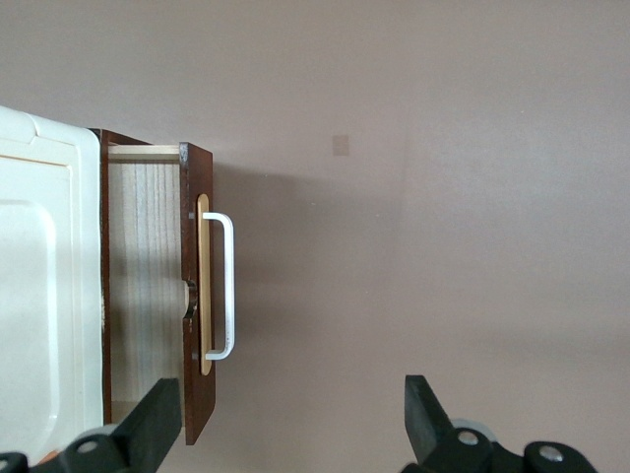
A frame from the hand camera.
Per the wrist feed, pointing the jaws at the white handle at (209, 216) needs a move up.
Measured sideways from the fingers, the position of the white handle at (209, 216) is 0.102 m to the left.
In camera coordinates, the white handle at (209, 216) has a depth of 0.407 m.
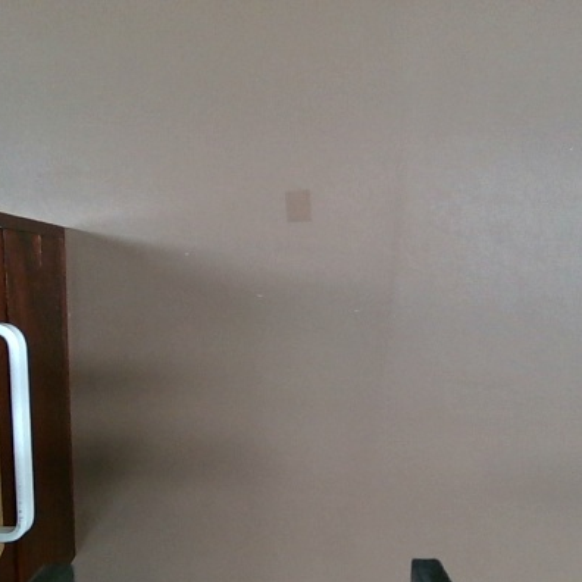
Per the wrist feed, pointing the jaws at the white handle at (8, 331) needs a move up.
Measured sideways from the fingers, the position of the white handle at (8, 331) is 0.187 m to the left.
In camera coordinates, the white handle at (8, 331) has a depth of 0.415 m.
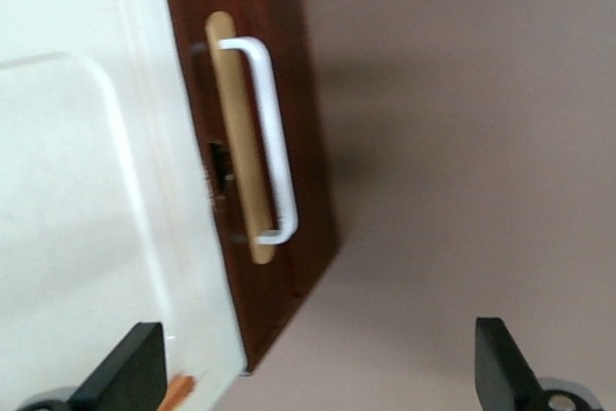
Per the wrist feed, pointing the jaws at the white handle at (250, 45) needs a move up.
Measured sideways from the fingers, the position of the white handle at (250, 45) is 0.064 m to the left.
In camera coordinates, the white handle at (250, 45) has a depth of 0.387 m.
